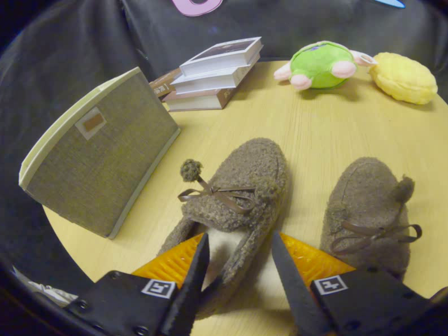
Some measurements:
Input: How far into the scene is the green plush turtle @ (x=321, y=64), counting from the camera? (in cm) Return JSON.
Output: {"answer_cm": 26.1}
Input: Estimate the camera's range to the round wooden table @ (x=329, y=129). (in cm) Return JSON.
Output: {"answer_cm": 25.9}
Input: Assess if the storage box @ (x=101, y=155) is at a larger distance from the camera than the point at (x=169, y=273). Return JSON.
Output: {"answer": true}
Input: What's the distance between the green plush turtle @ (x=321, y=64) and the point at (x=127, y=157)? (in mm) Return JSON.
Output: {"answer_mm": 396}
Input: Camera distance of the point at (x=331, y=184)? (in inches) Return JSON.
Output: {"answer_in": 8.1}
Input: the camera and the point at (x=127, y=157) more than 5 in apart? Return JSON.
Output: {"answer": true}
